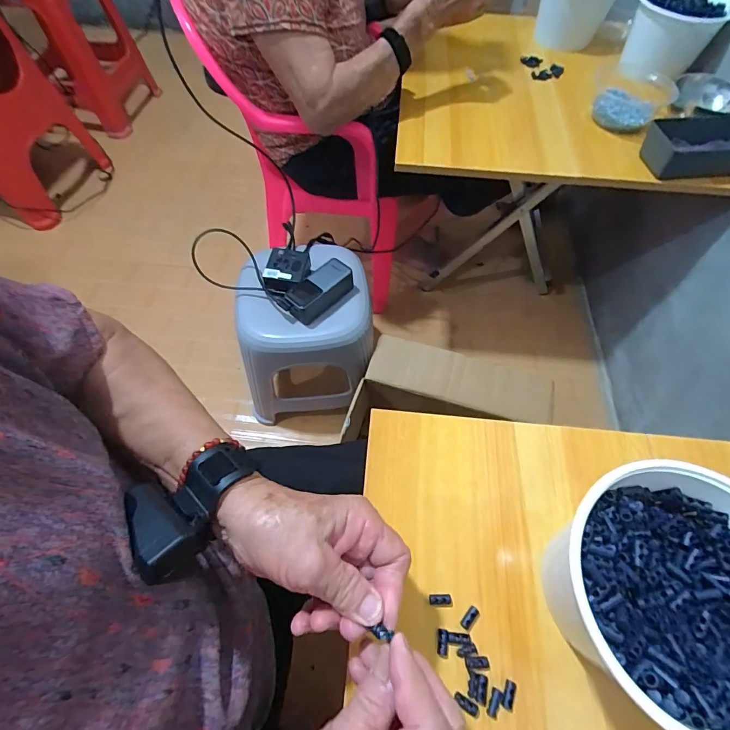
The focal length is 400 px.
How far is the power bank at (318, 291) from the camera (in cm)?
75.6
